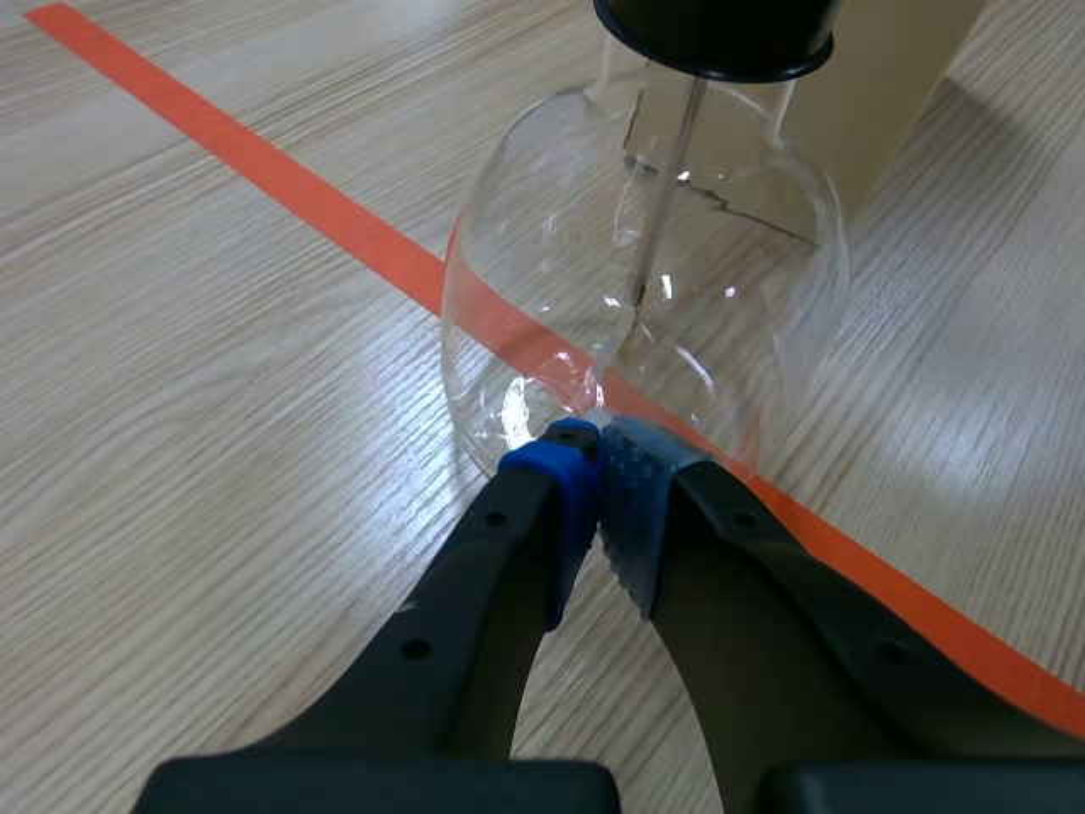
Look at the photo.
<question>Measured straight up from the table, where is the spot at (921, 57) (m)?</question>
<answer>0.072 metres.</answer>
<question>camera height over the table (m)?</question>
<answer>0.167 metres.</answer>
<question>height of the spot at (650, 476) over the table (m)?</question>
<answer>0.074 metres.</answer>
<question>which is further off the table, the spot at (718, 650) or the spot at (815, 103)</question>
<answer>The spot at (718, 650).</answer>
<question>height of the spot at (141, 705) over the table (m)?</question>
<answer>0.000 metres.</answer>
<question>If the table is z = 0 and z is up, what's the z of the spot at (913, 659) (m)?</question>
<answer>0.102 metres.</answer>
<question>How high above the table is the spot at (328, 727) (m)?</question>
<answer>0.103 metres.</answer>
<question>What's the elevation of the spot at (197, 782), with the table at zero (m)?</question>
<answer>0.115 metres.</answer>
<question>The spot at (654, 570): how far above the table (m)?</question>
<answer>0.066 metres.</answer>
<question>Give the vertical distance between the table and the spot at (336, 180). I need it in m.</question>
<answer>0.000 metres.</answer>
